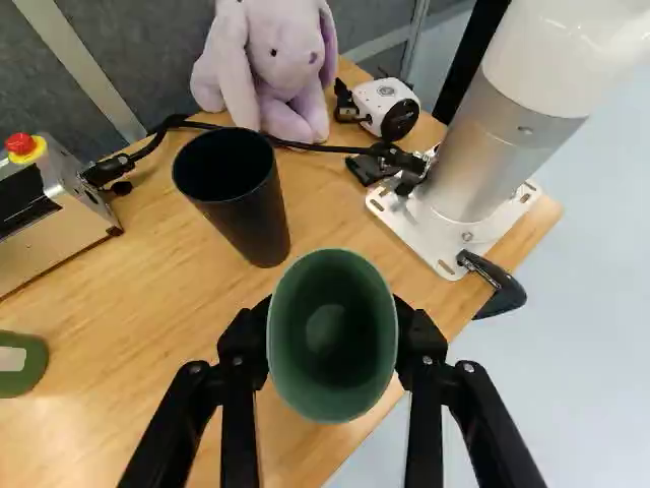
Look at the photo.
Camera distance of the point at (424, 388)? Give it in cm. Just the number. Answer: 10.9
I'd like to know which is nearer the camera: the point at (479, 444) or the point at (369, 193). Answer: point at (479, 444)
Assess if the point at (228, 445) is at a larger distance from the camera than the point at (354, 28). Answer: no
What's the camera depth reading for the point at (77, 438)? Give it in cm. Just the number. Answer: 26.2
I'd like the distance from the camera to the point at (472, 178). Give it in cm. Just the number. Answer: 29.9
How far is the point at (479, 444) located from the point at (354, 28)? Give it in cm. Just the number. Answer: 84.9
